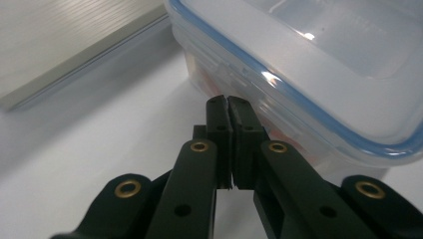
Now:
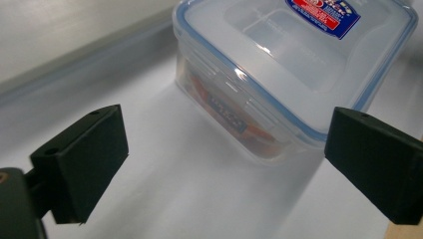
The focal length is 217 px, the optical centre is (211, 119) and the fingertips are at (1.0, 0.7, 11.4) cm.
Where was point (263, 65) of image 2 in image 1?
[291, 50]
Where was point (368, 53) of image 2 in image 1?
out of view
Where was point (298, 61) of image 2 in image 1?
[347, 38]
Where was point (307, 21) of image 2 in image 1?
out of view
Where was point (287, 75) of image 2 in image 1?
[326, 59]
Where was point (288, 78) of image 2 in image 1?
[328, 63]
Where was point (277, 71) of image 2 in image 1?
[311, 56]
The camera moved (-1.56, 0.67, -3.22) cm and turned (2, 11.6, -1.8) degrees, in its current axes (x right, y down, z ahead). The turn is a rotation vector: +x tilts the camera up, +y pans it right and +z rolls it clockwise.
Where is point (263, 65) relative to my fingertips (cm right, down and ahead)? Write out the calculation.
Same point in image 1: (291, 50)
Lens distortion: small
Without the rotation = (291, 50) rotated by (-2, -11.6, 1.8) degrees = (245, 63)
Shift in x = 245 - 263 = -18 px
Pixels from centre = 245 - 211 = 34 px
Depth = (focal length * move right - pixels from centre * move ahead) / shift = (217 * (-1.56) - 34 * (-3.22)) / (-18) = (-338.52 - (-109.48)) / (-18) = -229.04 / (-18) = 12.7 cm
Right of the camera = (x - centre x) * depth / focal length = (263 - 211) * 12.7 / 217 = 3.0 cm
Down from the camera = (y - centre y) * depth / focal length = (65 - 119) * 12.7 / 217 = -3.2 cm
Offset = (right, down, depth) - fingertips = (3.0, -3.2, 12.7) - (1.0, 0.7, 11.4) = (2.0, -3.9, 1.3) cm
Between the fingers? no
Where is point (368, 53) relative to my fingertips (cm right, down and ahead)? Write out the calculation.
Same point in image 1: out of view, so can't triangulate
Estimated depth ≈ 14.6 cm
Right of the camera = (x - centre x) * depth / focal length = (368 - 211) * 14.6 / 217 = 10.6 cm
Down from the camera = (y - centre y) * depth / focal length = (53 - 119) * 14.6 / 217 = -4.4 cm
Offset = (right, down, depth) - fingertips = (10.6, -4.4, 14.6) - (1.0, 0.7, 11.4) = (9.6, -5.1, 3.2) cm
Between the fingers? no
